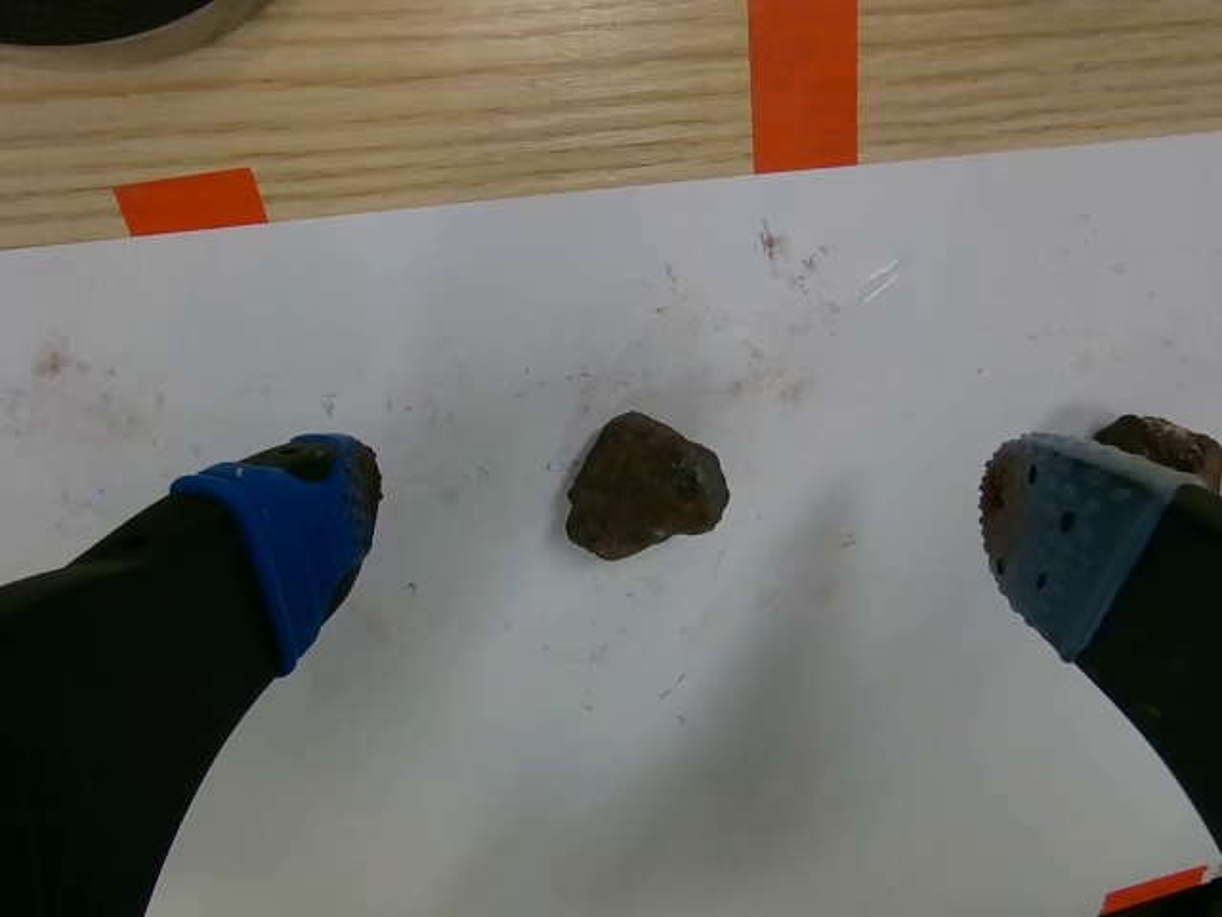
Depth of the brown rock at 652,486 from the viewer? -> 0.126 m
Edge to edge, how wide is the brown rock at 652,486? -> 0.025 m
